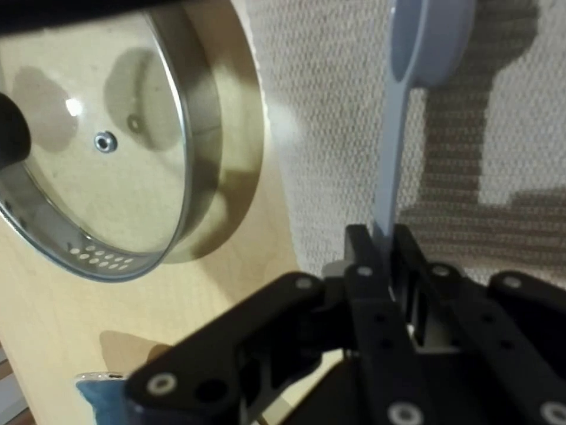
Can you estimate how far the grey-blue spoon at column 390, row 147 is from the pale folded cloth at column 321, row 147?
Estimated: 1.9 inches.

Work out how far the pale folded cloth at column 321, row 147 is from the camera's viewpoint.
Roughly 7.4 inches.

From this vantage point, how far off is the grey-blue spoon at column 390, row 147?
Maybe 5.7 inches.

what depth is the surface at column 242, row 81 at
I'd estimate 8.2 inches.

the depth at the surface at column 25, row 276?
The depth is 15.7 inches.

